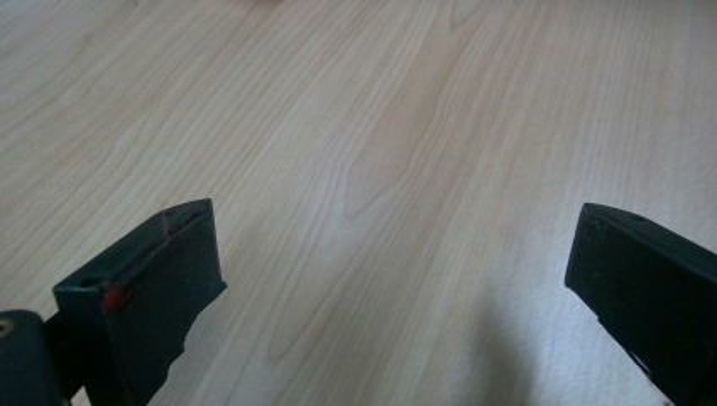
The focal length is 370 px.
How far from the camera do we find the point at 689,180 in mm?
138

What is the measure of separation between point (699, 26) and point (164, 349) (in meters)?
0.258

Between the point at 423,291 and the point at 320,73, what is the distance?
0.417 feet

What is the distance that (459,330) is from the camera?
0.394ft

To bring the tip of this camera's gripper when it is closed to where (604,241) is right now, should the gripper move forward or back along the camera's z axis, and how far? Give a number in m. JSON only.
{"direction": "back", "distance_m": 0.036}

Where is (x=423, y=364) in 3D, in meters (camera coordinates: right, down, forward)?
(0.021, 0.051, 0.116)

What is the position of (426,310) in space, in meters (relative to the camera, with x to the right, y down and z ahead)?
(0.023, 0.036, 0.125)

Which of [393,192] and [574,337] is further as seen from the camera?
[393,192]

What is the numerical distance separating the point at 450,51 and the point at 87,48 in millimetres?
228

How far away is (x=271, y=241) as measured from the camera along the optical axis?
0.479 ft

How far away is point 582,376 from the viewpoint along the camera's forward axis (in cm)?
11.0

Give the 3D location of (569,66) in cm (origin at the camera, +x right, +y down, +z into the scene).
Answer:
(10.1, -6.6, 17.5)

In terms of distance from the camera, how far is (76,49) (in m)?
0.235

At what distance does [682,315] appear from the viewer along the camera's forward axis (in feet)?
0.205

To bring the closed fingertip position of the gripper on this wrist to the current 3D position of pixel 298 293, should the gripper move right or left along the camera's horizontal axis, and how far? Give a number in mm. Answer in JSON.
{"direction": "left", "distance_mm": 31}

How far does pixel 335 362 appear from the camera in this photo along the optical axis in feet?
0.392

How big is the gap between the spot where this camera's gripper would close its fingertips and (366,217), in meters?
0.034

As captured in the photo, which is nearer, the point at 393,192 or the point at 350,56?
the point at 393,192

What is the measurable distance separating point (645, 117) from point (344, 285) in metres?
0.145

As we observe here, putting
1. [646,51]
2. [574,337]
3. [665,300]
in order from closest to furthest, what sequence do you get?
[665,300], [574,337], [646,51]

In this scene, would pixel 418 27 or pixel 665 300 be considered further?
pixel 418 27

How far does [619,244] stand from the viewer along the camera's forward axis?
7.4cm

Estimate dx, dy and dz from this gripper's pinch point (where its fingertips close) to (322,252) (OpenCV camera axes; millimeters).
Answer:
(-23, 11, 27)

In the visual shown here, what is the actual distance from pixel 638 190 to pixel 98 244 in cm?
21.9

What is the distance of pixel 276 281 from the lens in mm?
137

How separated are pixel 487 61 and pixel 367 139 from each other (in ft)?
0.249

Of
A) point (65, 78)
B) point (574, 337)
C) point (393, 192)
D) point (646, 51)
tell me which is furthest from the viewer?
point (65, 78)
